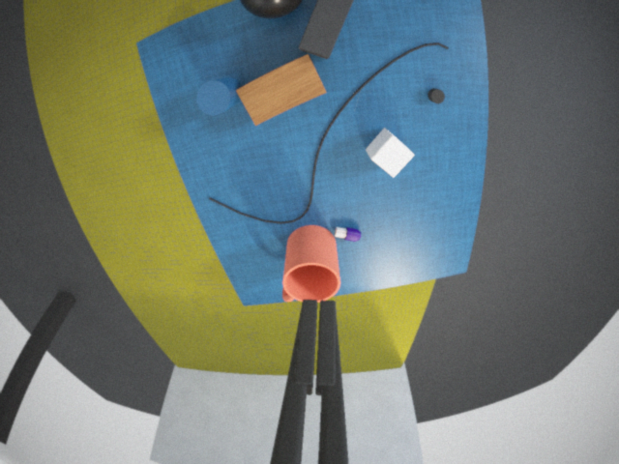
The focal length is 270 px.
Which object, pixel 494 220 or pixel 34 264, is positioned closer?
pixel 494 220

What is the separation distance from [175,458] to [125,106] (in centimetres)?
77.3

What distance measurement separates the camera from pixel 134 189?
353mm

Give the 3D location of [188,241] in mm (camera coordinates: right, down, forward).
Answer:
(-197, 15, 409)

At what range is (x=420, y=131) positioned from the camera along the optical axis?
1.004 feet

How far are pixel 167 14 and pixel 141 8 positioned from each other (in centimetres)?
4.3

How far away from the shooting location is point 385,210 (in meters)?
0.373

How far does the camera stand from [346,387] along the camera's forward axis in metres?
0.636

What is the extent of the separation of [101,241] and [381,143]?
1.677 feet

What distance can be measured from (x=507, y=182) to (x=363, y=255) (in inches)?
42.59

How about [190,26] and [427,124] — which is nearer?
[190,26]

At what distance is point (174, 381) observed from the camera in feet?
2.138

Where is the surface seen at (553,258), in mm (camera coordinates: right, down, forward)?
(1681, 183, 1319)

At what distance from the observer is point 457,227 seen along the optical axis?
38.9 centimetres

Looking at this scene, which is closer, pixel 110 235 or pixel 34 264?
pixel 110 235

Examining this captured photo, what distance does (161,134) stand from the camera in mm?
307

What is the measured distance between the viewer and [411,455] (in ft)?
1.486
